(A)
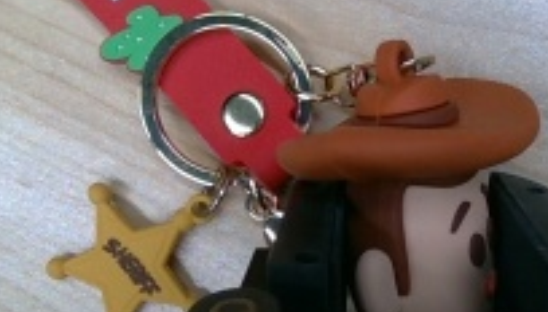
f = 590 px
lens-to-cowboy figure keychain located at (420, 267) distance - 0.070 m
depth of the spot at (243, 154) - 0.105 m
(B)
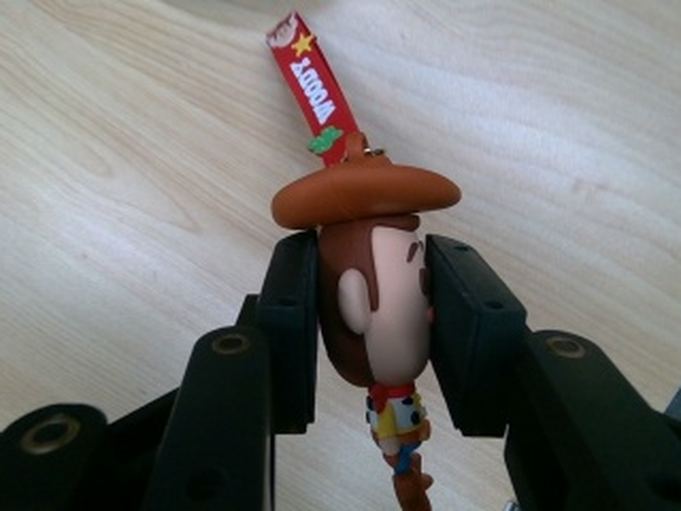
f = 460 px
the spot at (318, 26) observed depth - 0.210 m
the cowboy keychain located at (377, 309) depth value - 0.087 m
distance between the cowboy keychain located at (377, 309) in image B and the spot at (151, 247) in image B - 0.159 m
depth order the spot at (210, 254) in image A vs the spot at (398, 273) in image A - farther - the spot at (210, 254) in image A
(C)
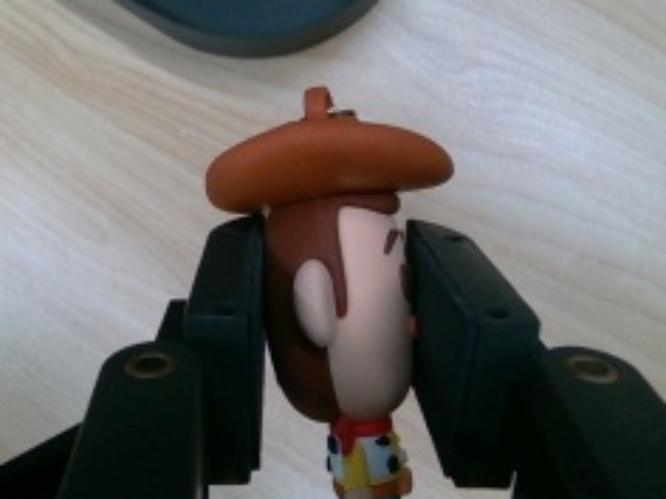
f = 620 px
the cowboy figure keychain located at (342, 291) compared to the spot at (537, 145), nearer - the cowboy figure keychain located at (342, 291)
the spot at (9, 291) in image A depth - 0.119 m
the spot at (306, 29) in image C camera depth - 0.249 m
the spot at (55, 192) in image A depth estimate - 0.117 m
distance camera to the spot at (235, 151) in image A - 0.106 m
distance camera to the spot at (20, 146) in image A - 0.118 m
